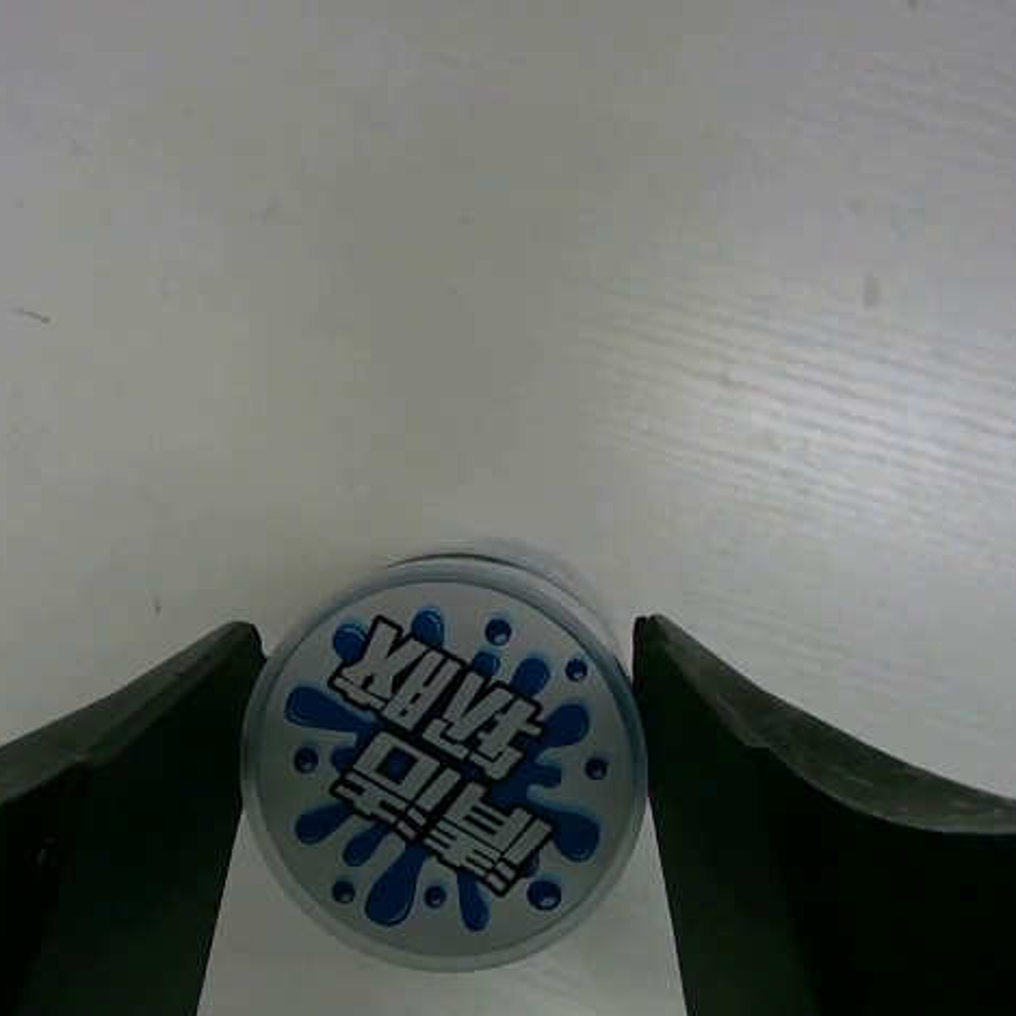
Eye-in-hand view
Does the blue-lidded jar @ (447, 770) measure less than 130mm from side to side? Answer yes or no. yes
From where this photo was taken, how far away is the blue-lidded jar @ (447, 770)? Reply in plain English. Along the camera's viewing axis, the blue-lidded jar @ (447, 770) is 0.13m out.
